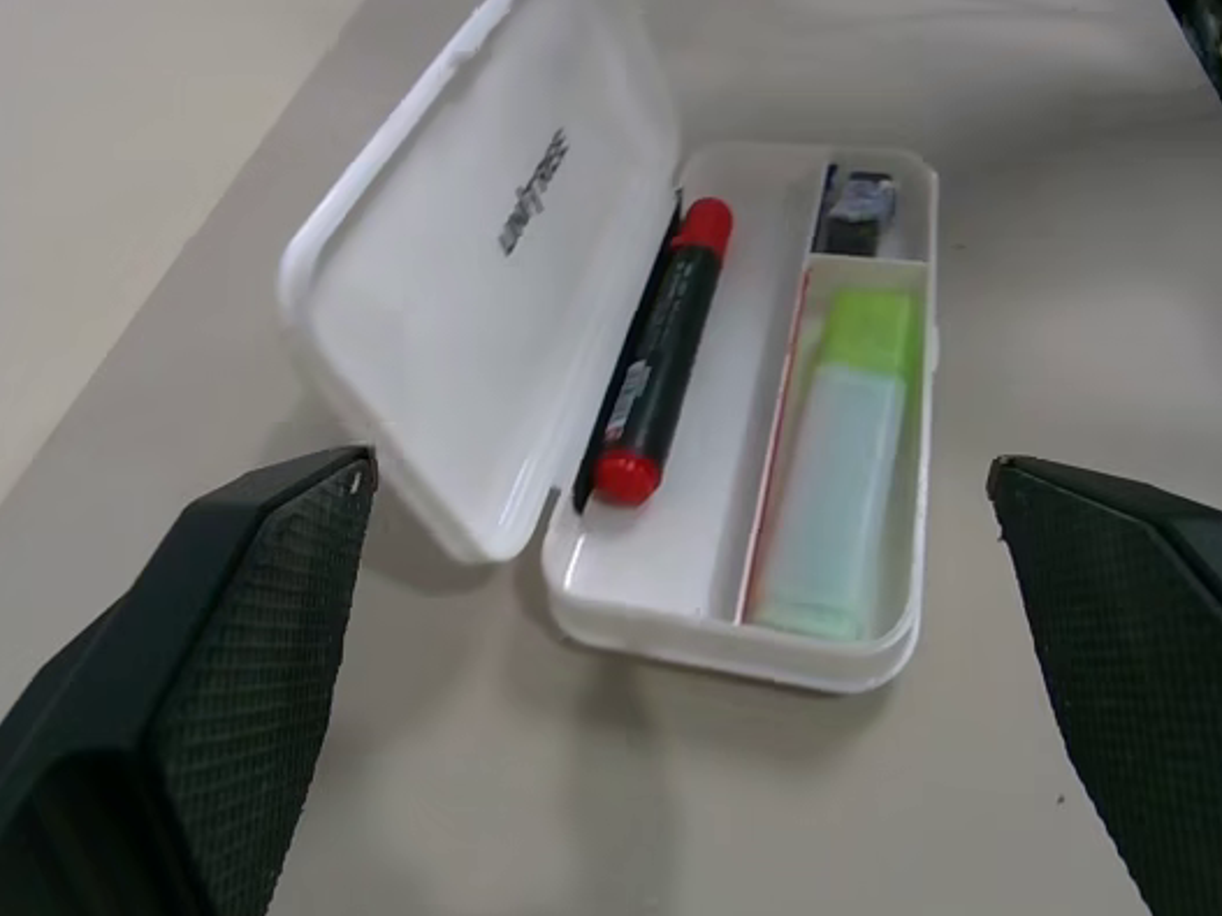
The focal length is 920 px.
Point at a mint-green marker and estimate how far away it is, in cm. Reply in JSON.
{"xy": [819, 583], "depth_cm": 20.5}
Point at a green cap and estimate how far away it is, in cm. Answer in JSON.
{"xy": [870, 330], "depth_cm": 25.5}
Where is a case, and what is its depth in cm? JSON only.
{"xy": [464, 281], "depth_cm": 20.8}
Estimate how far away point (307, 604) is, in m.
0.082
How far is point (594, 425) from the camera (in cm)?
24.0
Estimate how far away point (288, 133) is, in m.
0.396
